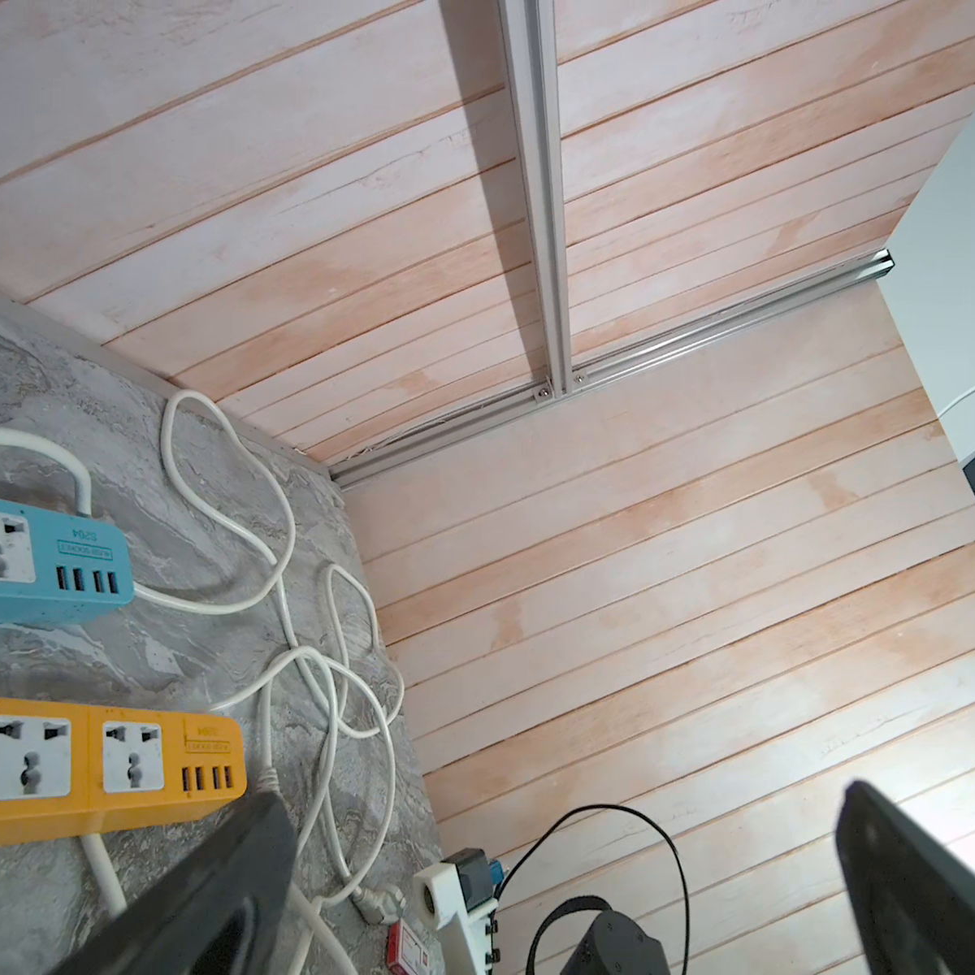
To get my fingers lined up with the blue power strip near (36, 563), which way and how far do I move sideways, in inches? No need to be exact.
Approximately 11 inches to the left.
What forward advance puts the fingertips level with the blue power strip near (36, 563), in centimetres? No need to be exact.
17 centimetres along the approach axis.
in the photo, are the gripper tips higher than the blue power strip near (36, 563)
No.
